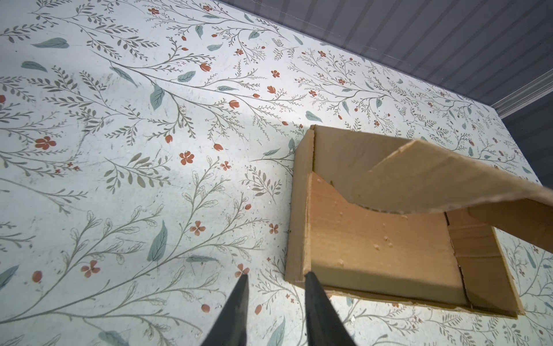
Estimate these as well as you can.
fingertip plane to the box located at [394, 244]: 13.4 centimetres
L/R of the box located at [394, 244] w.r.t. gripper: right
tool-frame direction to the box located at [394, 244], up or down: down
